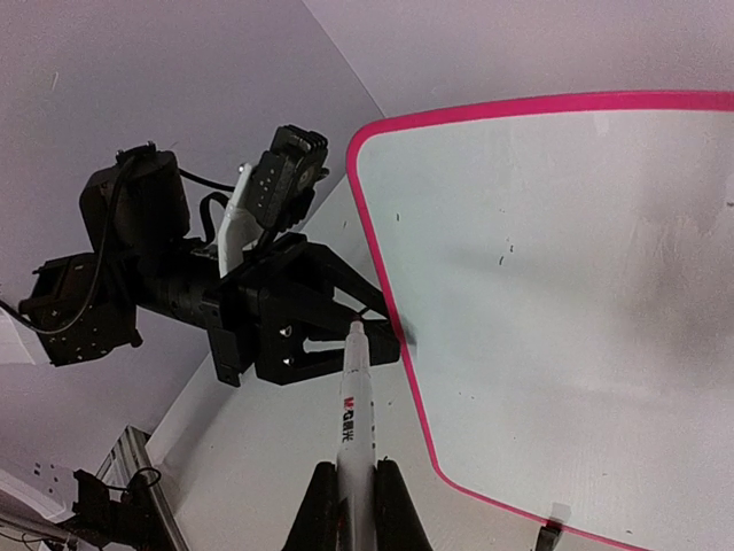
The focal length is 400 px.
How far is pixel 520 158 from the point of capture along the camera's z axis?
12.7 centimetres

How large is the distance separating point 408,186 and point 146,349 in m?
0.569

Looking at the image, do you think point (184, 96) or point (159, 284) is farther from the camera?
point (184, 96)

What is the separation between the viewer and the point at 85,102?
0.419 metres

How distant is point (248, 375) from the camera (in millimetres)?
531

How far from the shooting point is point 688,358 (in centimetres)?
11.7

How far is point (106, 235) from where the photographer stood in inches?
8.59

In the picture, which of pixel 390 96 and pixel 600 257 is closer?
pixel 600 257

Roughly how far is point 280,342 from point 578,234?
0.536 feet

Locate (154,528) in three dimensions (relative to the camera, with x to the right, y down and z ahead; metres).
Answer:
(-0.290, 0.358, 0.430)

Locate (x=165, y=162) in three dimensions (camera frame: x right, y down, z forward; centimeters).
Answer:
(-12.0, -7.1, 22.0)

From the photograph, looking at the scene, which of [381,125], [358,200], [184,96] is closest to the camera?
[381,125]

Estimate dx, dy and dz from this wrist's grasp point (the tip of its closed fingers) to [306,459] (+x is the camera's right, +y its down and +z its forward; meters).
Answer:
(-0.059, 0.151, 0.308)

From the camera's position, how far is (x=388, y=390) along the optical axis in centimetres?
39.9

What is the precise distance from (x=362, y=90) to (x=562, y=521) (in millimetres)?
719

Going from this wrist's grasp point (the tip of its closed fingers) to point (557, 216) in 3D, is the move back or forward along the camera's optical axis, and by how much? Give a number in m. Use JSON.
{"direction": "forward", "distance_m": 0.036}

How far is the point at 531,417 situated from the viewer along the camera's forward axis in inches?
7.50

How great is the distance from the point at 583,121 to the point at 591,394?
0.403ft

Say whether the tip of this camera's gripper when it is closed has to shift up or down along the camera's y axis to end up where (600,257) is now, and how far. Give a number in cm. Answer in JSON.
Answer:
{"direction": "up", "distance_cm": 5.8}

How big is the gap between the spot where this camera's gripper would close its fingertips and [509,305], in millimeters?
103

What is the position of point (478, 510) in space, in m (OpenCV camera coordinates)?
(0.100, 0.196, 0.281)

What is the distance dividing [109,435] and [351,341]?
2.155ft

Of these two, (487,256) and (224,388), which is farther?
(224,388)

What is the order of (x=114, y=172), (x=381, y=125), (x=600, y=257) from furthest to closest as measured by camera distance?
(x=114, y=172) > (x=381, y=125) > (x=600, y=257)

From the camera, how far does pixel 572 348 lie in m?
0.154

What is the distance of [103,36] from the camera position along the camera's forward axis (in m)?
0.401

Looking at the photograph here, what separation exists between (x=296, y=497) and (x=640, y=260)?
39.6cm
